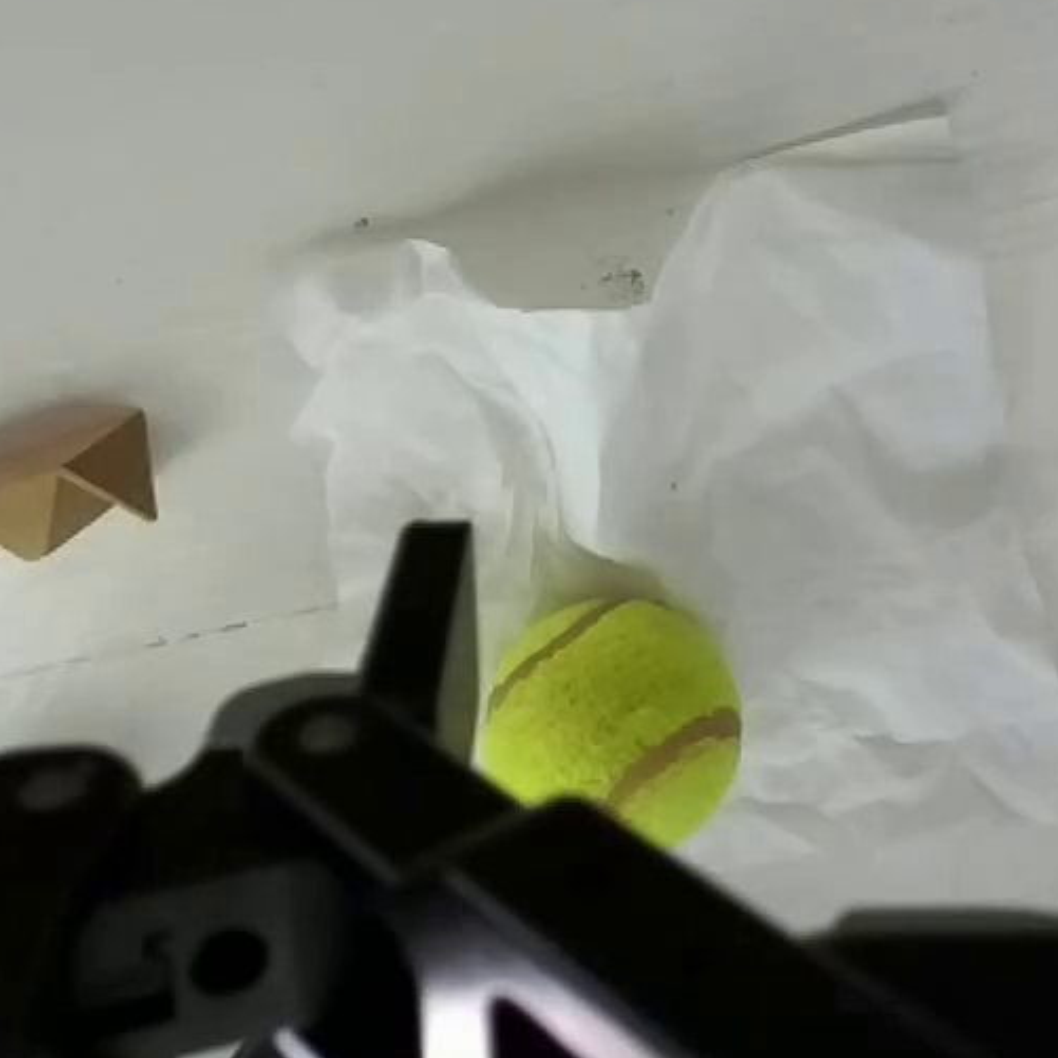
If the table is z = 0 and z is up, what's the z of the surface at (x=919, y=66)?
0.0 inches

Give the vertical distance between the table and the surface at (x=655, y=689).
1.8 inches

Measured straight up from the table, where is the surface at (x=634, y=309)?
1.7 inches

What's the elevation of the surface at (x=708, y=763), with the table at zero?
2.1 inches

